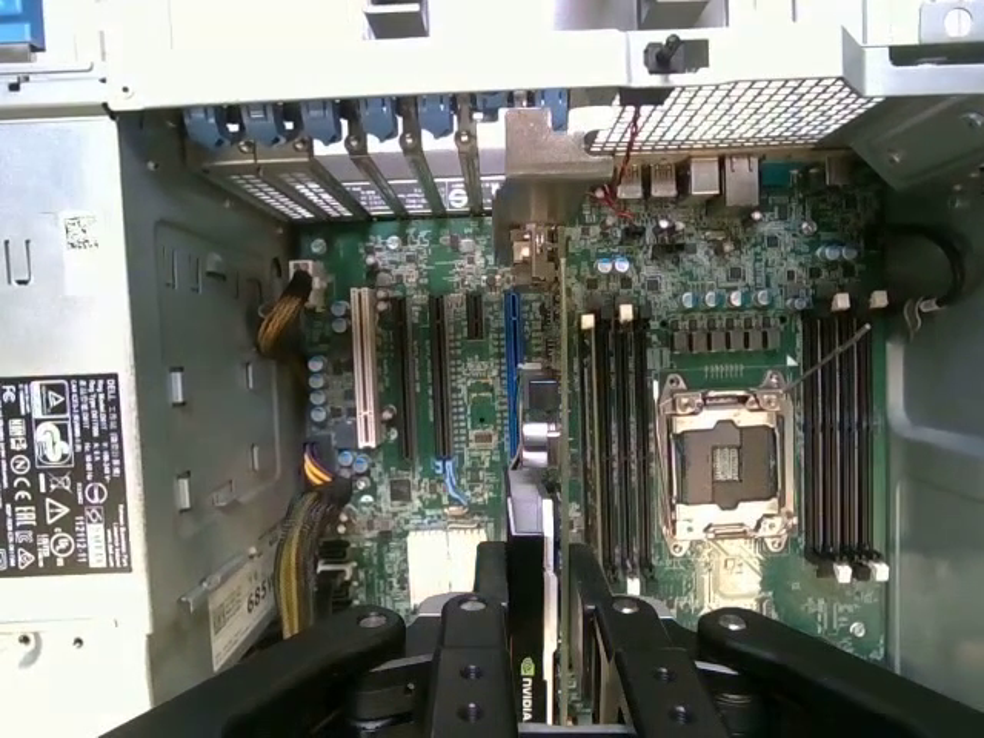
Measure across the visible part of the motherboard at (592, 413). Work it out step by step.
Physical size ≈ 31.6 cm
Edge pixels: (307, 417), (882, 409)
Size in pixels = √((882 − 307)² + (417 − 409)²) = 575 px
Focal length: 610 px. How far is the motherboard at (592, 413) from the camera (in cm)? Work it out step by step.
Distance = focal length × physical size ÷ size in pixels = 610 × 31.6 ÷ 575 = 33.5 cm
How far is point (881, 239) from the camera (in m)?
0.328
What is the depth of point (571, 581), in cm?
14.2
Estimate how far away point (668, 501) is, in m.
0.334
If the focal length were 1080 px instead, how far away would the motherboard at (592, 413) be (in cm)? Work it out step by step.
Distance = focal length × physical size ÷ size in pixels = 1080 × 31.6 ÷ 575 = 59.4 cm
